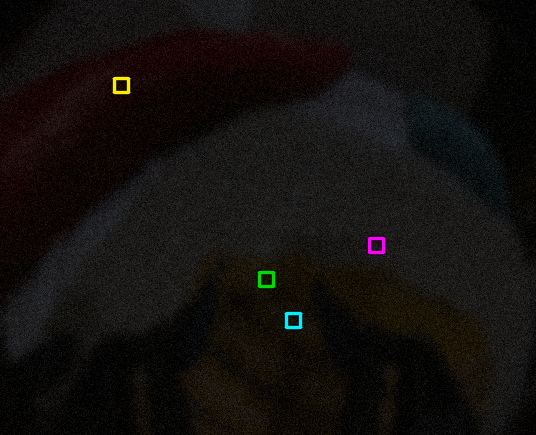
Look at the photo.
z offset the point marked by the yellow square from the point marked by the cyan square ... 3.1cm
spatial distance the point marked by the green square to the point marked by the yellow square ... 31.6cm
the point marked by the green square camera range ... 17.2cm
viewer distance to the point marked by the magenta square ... 22.1cm
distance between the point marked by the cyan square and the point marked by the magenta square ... 14.2cm
